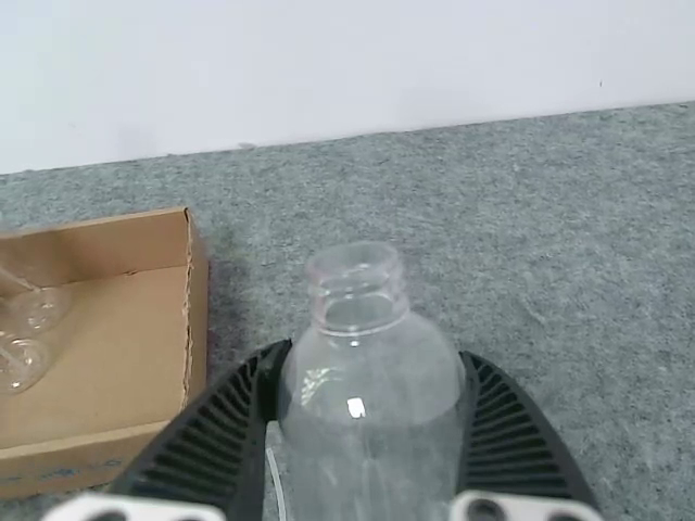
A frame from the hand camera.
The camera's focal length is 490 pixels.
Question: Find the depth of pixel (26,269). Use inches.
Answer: Along the camera's viewing axis, pixel (26,269) is 13.4 inches out.

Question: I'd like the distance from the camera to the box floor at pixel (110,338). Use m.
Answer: The box floor at pixel (110,338) appears at a camera distance of 0.328 metres.

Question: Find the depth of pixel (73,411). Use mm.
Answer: Pixel (73,411) is at a depth of 294 millimetres.

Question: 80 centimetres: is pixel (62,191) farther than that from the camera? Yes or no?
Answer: No

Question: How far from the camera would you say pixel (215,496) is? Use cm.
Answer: In camera coordinates, pixel (215,496) has a depth of 8.1 centimetres.

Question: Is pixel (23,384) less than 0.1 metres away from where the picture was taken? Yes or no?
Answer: No

